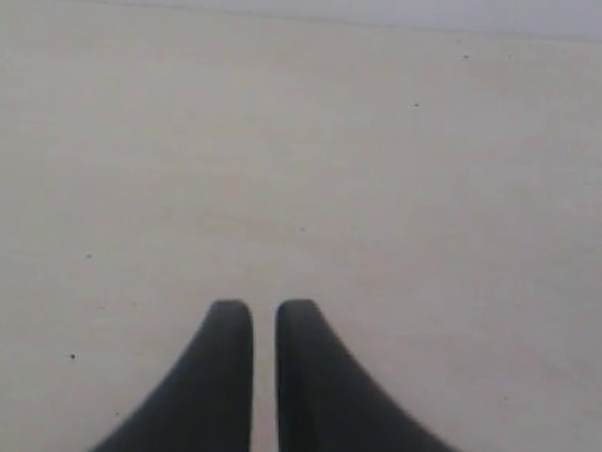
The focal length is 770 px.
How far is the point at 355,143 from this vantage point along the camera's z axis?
0.509 m

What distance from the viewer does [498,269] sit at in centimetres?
41.9

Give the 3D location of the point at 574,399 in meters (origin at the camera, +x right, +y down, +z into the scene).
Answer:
(0.120, 0.076, 0.353)

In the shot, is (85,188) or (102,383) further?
(85,188)

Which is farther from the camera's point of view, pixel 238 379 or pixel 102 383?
pixel 102 383

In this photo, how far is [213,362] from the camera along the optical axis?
0.094m

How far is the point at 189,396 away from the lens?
85 millimetres

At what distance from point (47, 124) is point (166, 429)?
457 mm

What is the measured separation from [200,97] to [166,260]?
17.8 centimetres

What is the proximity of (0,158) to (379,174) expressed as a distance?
0.233 meters

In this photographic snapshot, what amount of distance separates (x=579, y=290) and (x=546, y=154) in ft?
0.438

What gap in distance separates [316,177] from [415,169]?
64 millimetres

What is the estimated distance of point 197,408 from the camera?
8.3cm

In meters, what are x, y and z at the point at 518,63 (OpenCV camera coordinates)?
(0.175, -0.131, 0.623)

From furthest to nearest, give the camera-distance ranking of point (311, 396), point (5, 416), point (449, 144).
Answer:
point (449, 144)
point (5, 416)
point (311, 396)

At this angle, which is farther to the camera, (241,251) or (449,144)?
(449,144)

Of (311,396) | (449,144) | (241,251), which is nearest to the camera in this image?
(311,396)

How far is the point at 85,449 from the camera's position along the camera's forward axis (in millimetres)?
311

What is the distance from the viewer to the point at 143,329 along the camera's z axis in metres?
0.363

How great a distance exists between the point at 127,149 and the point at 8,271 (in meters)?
0.126

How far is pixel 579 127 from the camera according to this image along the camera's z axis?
54.8 centimetres

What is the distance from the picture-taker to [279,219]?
0.438 m

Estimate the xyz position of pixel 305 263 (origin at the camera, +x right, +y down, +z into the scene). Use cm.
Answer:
(0.2, 2.0, 40.9)
